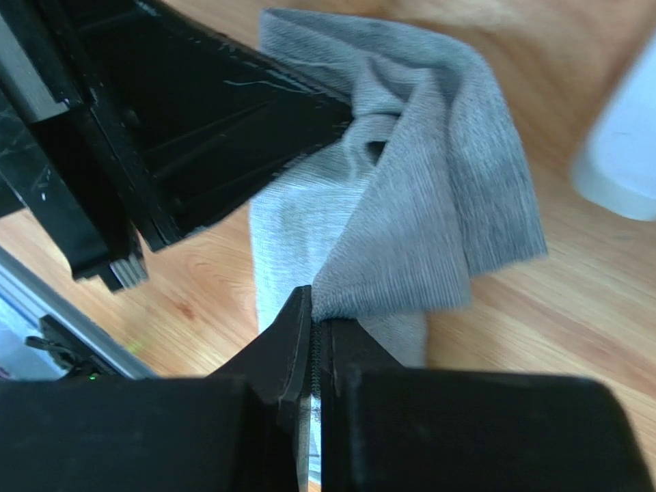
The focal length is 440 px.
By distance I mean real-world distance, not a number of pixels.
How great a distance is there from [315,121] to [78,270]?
87mm

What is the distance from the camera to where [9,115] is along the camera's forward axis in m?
0.087

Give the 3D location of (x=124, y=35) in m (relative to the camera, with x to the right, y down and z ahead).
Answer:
(-0.050, -0.052, 0.106)

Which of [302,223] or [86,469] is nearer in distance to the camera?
[86,469]

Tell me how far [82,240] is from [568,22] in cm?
14.8

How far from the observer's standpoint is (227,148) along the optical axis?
137 mm

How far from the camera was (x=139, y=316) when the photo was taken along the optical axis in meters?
0.364

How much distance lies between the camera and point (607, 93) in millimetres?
134

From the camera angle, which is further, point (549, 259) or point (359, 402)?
point (549, 259)

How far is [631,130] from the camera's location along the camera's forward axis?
116 millimetres

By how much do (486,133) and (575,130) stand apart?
1.52 inches

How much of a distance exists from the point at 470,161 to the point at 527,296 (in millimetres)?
77

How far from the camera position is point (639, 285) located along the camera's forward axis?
15.5 cm

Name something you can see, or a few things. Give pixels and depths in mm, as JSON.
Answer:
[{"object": "napkin", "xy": [443, 206], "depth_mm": 120}]

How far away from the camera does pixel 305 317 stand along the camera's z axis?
0.372ft

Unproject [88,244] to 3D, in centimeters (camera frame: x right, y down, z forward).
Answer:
(-5.9, 0.0, 10.6)

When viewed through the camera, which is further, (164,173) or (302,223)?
(302,223)

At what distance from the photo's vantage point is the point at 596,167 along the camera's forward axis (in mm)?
119
